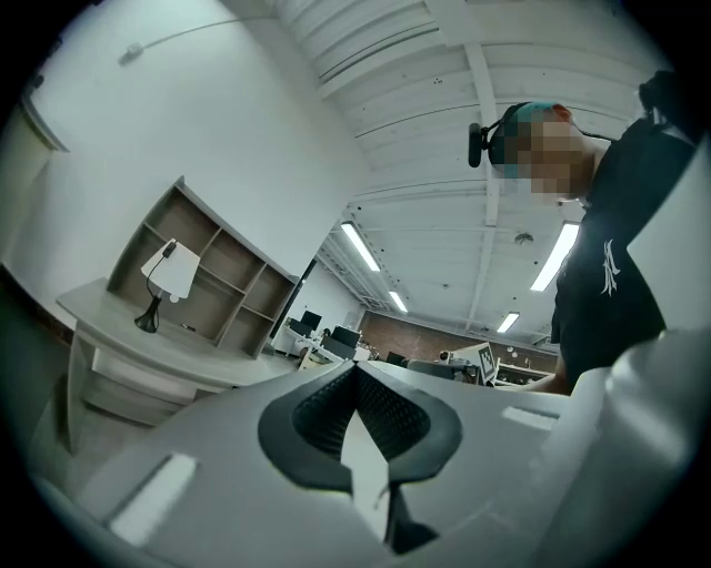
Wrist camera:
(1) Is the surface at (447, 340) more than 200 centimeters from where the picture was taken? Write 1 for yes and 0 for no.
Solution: 1
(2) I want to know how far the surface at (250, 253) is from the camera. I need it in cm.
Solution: 86
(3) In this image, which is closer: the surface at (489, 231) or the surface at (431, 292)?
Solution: surface at (489, 231)
